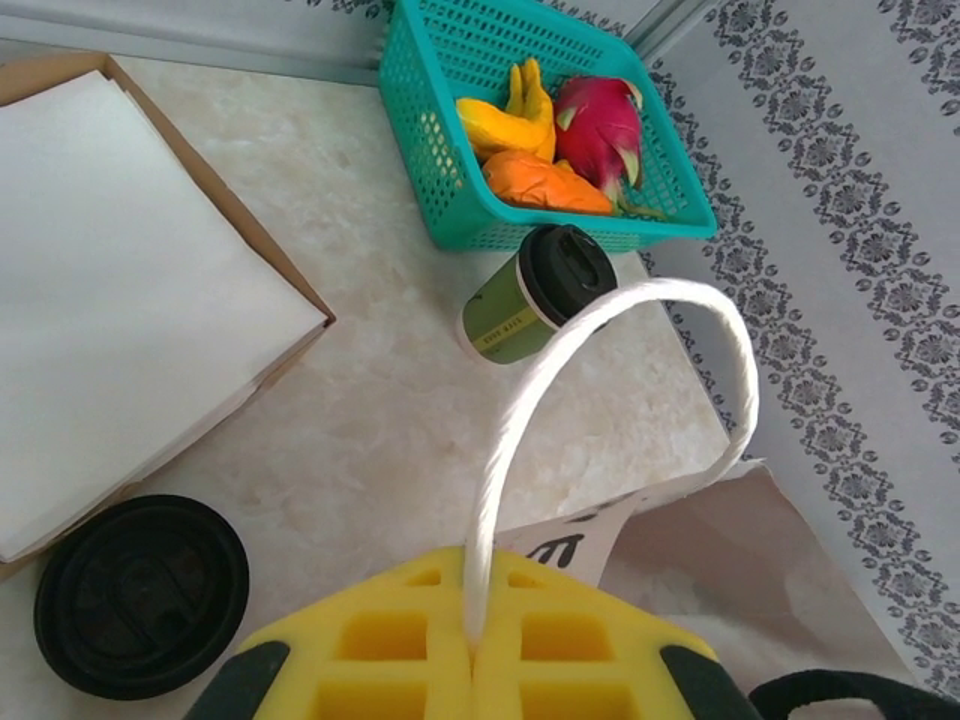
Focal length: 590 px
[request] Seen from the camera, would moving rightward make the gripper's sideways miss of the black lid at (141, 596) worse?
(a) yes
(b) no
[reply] a
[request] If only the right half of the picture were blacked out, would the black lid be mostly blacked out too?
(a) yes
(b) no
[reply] b
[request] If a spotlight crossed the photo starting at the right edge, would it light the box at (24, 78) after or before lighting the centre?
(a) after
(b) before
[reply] a
